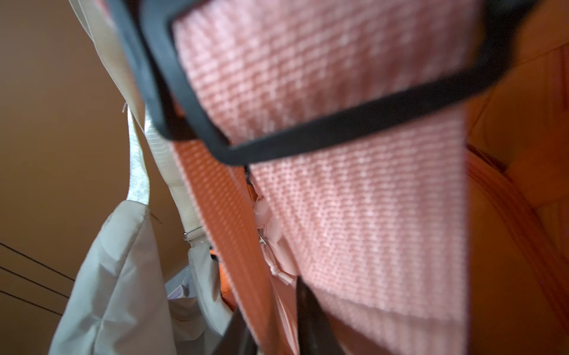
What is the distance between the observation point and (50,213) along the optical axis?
14.52 inches

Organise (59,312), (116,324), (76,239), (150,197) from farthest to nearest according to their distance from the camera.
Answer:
1. (59,312)
2. (76,239)
3. (150,197)
4. (116,324)

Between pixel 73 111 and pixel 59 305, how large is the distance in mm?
398

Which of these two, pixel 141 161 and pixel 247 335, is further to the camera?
pixel 141 161

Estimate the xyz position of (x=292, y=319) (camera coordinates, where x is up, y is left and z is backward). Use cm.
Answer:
(-7.6, -0.8, -11.1)

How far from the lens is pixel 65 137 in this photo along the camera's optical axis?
343 millimetres

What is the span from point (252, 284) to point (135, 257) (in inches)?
8.61

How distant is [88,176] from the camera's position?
37.5cm

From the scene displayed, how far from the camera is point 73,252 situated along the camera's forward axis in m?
0.41

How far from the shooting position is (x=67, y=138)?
1.128 ft

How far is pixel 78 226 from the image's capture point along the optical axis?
1.300 feet

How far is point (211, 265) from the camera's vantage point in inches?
10.16

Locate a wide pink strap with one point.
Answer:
[354,215]

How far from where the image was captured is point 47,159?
0.34 meters

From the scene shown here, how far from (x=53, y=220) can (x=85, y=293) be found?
0.29 m

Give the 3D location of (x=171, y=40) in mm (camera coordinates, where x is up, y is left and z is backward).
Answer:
(27, 23, -43)

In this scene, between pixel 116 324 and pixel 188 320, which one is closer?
pixel 116 324

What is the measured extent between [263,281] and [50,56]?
0.46 metres
